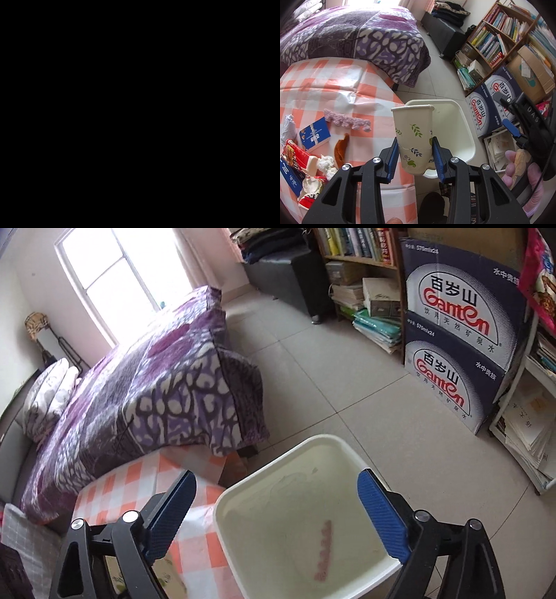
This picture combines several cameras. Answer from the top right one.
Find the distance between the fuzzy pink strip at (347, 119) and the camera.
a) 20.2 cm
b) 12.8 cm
a
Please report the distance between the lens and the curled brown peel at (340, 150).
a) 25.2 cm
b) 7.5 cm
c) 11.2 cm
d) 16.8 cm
d
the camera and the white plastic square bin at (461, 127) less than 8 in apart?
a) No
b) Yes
a
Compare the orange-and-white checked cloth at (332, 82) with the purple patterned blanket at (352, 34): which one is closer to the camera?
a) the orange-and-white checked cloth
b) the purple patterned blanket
a
